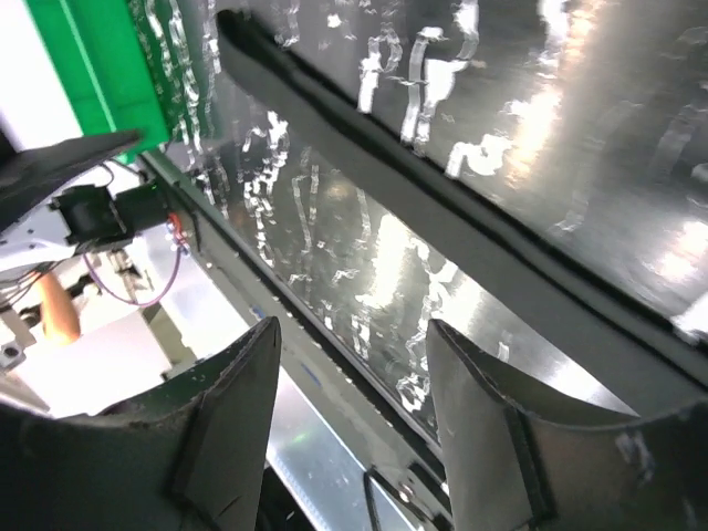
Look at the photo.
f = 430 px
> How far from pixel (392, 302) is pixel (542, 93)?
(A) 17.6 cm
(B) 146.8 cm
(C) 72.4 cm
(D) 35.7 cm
A
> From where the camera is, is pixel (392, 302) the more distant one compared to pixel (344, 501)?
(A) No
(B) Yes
A
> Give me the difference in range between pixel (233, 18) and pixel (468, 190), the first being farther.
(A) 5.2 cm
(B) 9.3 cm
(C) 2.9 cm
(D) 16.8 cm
B
